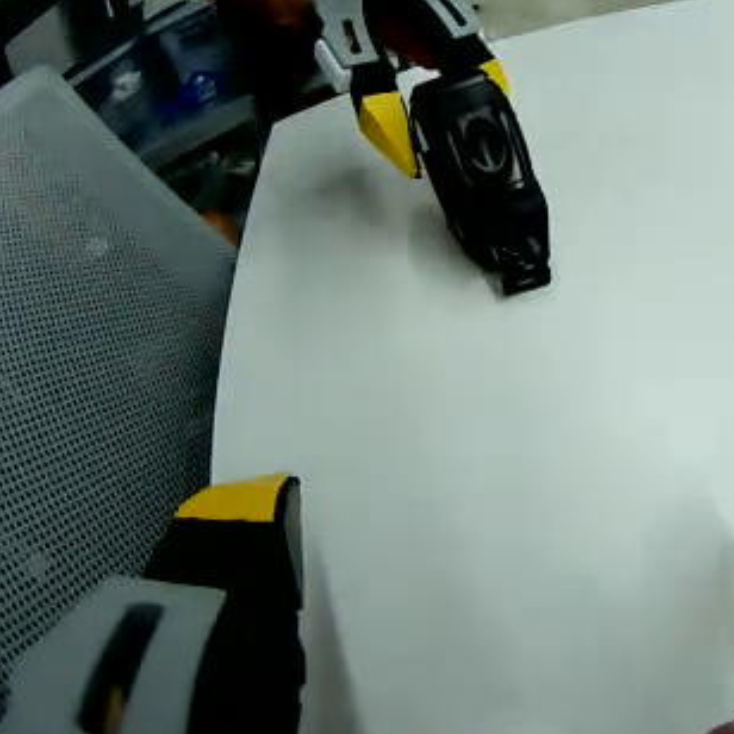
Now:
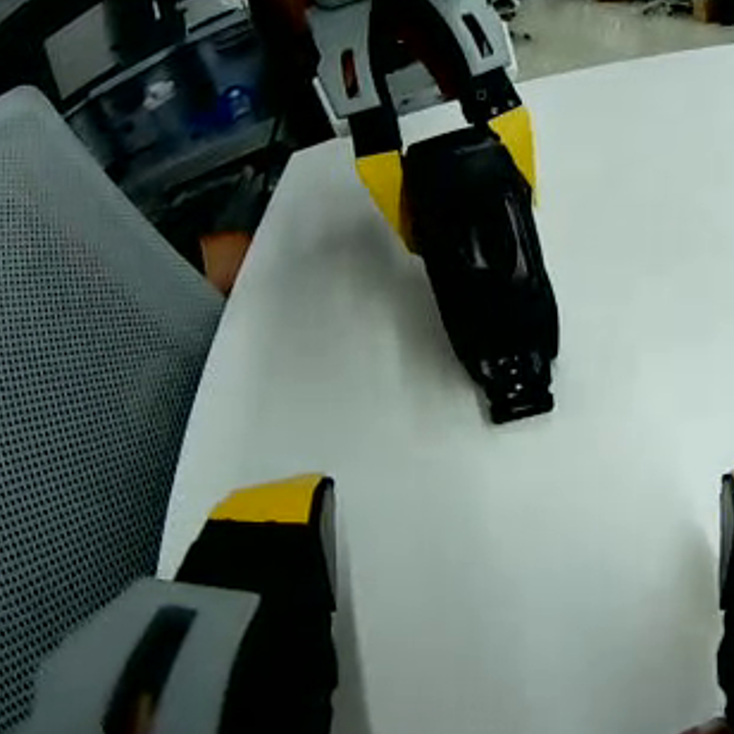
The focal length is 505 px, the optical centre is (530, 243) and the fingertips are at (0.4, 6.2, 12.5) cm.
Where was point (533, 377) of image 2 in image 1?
[533, 257]
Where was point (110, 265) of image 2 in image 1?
[130, 227]
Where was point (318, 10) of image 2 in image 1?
out of view
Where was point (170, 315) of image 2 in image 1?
[187, 270]
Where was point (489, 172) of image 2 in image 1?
[487, 98]
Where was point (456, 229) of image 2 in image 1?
[465, 143]
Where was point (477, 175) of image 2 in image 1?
[477, 100]
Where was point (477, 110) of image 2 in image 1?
[461, 62]
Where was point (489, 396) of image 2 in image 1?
[501, 273]
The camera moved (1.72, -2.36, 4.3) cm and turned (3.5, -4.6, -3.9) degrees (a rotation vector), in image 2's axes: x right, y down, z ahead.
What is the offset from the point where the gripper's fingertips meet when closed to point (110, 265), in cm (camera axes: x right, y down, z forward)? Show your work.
Match in image 1: (130, 227)
Lens distortion: too large to triangulate
Depth by eye ≈ 21.1 cm
Right of the camera ≈ -23.6 cm
Down from the camera ≈ 1.2 cm
Offset = (right, down, depth) - fingertips = (-23.6, 1.2, 21.1) - (0.4, 6.2, 12.5) = (-24.0, -5.0, 8.6) cm
Would closing now pinch that exact spot? no
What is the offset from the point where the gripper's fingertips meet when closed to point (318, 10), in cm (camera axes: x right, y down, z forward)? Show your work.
Match in image 1: out of view, so can't triangulate
Depth by eye ≈ 21.5 cm
Right of the camera ≈ -10.5 cm
Down from the camera ≈ -11.5 cm
Offset = (right, down, depth) - fingertips = (-10.5, -11.5, 21.5) - (0.4, 6.2, 12.5) = (-10.9, -17.7, 9.0) cm
Would closing now pinch that exact spot? no
